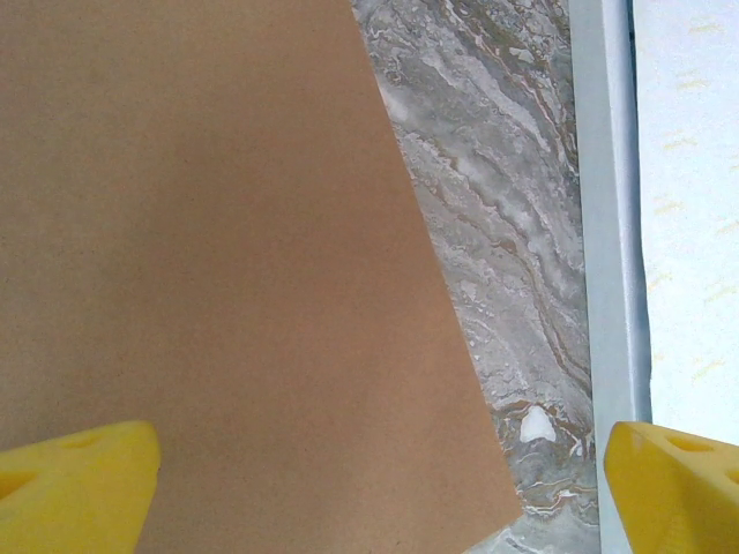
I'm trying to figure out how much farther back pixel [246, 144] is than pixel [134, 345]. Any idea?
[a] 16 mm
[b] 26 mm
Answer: b
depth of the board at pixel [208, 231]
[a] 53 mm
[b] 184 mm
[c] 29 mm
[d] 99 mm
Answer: b
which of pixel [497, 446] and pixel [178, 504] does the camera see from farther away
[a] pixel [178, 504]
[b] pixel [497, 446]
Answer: b
